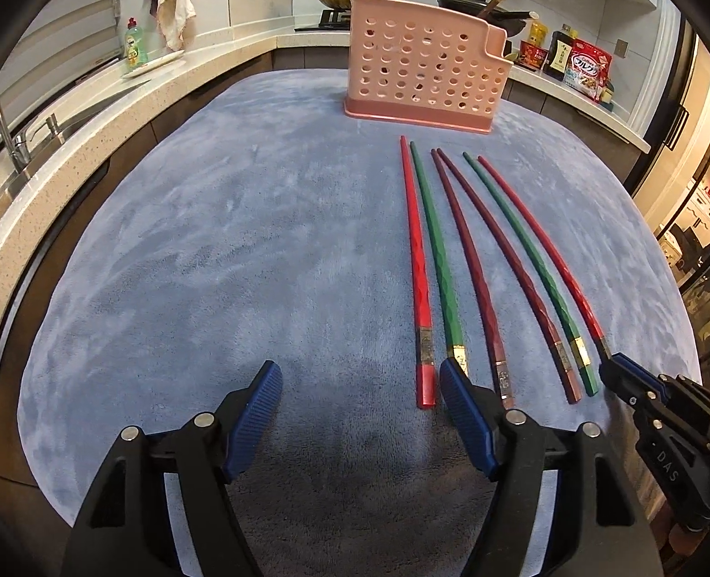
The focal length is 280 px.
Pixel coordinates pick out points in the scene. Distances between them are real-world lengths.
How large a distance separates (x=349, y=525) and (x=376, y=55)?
0.358 m

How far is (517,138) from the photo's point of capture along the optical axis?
0.973ft

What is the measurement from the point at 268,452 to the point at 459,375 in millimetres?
88

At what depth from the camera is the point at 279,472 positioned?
10.0 cm

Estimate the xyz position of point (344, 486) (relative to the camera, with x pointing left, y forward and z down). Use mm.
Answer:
(5, 99, 85)

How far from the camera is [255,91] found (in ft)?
1.079

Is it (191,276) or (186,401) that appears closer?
(186,401)

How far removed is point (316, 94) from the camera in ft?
1.041

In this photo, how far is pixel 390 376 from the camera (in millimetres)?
128

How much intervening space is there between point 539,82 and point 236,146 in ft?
2.712

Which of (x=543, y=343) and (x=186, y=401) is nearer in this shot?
(x=186, y=401)

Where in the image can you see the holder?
(422, 77)

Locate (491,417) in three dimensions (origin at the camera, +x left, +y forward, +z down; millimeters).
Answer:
(-42, 73, 40)

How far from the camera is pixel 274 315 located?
0.140 meters

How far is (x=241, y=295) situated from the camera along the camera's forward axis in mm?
145

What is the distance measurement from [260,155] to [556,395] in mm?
284

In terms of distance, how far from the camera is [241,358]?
12.7cm

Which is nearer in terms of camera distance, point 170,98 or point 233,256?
point 233,256
